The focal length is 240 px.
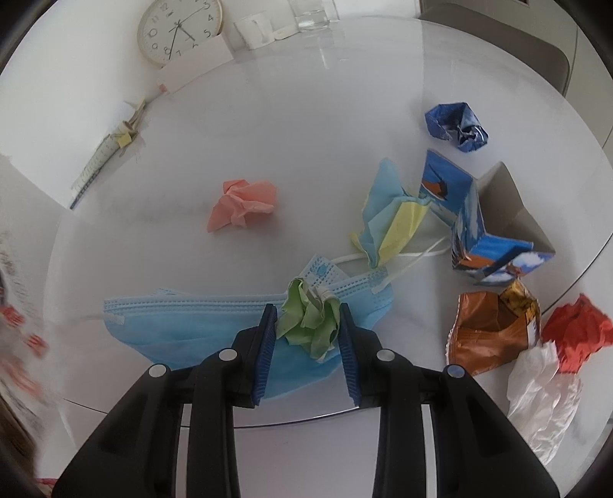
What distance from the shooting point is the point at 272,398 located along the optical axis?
0.120 meters

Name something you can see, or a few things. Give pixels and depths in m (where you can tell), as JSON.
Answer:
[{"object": "white tissue", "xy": [540, 394]}, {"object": "blue-and-yellow mask", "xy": [390, 214], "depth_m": 0.123}, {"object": "round white table", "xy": [290, 126], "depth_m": 0.214}, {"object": "glass", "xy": [310, 15]}, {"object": "red paper ball", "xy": [578, 333]}, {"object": "pink paper ball", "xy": [241, 204], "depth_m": 0.161}]

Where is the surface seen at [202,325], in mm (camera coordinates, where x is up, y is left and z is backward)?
(-47, 65, -135)

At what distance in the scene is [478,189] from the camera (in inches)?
3.51

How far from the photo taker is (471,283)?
11.5 cm

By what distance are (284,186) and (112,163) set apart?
48.5 cm

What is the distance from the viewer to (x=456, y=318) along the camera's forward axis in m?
0.109

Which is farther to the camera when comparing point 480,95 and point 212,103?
point 212,103

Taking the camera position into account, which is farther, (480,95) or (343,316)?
(480,95)

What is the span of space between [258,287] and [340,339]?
2.75 inches

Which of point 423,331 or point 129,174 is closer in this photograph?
point 423,331

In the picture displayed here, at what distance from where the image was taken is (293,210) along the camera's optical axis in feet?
0.556

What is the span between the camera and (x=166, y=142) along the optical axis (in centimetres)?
29.5

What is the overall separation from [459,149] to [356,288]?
14.6cm

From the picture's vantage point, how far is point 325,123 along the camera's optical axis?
20.3cm

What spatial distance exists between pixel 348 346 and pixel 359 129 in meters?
0.181

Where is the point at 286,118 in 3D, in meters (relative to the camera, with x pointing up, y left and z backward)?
(0.142, 0.020, -0.223)

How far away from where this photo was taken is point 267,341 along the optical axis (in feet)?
0.297
